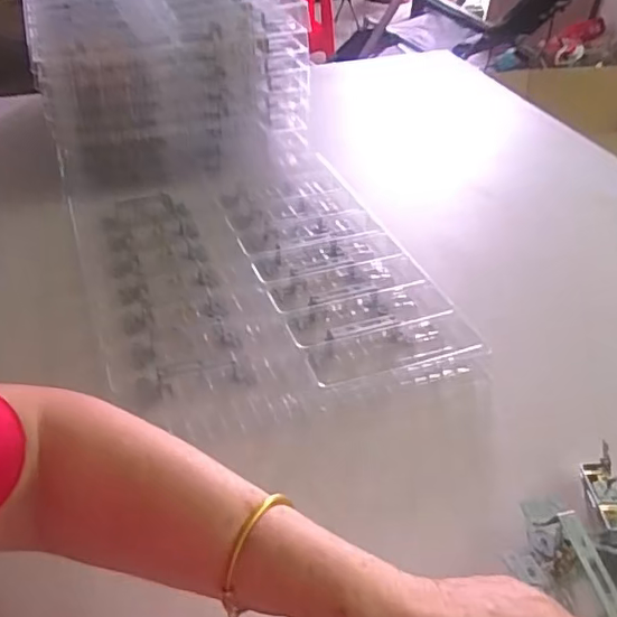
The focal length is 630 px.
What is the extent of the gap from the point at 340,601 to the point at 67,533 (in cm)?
15.7

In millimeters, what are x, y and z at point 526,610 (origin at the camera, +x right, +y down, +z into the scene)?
(104, 145, 305)

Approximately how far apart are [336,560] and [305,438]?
211 millimetres

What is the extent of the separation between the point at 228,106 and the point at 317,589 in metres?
0.676

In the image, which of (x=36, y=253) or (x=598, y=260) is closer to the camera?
(x=36, y=253)

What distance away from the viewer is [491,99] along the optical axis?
1.139 metres

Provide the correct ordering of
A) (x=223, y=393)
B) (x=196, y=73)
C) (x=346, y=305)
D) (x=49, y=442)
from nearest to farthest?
(x=49, y=442), (x=223, y=393), (x=346, y=305), (x=196, y=73)

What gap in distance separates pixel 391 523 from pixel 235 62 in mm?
618

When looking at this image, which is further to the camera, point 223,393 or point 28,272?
point 28,272

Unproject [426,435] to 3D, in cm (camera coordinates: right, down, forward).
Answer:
(10.0, 10.8, 54.1)

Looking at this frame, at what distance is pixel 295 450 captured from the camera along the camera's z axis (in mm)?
508

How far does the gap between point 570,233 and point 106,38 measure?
2.053 ft

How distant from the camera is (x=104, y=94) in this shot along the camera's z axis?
767 millimetres

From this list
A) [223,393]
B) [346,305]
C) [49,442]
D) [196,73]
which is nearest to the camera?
[49,442]

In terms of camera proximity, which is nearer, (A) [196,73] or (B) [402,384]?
(B) [402,384]

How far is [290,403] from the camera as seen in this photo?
0.545 m

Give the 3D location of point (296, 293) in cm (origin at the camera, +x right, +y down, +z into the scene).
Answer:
(-1.3, -1.6, 67.9)

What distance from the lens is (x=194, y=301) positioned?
2.129 ft

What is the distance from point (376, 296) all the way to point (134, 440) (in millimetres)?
363

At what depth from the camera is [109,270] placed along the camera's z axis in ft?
2.309

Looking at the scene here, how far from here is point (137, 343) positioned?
2.015 ft

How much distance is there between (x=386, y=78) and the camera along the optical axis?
4.133 feet

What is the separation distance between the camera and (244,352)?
61.5cm
